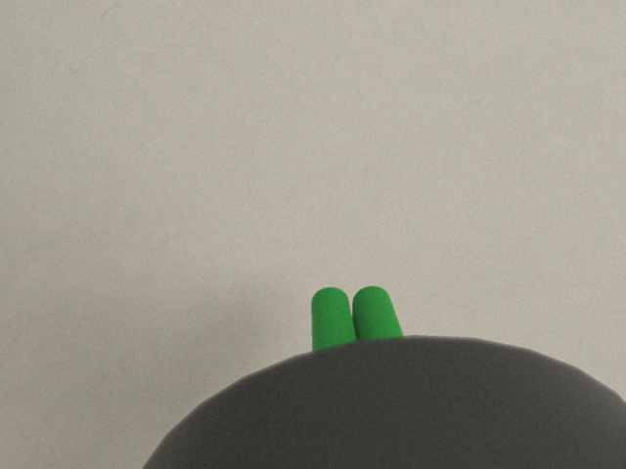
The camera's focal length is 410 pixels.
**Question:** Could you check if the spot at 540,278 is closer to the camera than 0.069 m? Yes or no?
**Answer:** No

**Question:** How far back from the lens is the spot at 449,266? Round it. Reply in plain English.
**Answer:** About 0.16 m from the camera.

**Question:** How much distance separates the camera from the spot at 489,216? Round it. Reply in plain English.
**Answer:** Approximately 0.16 m.

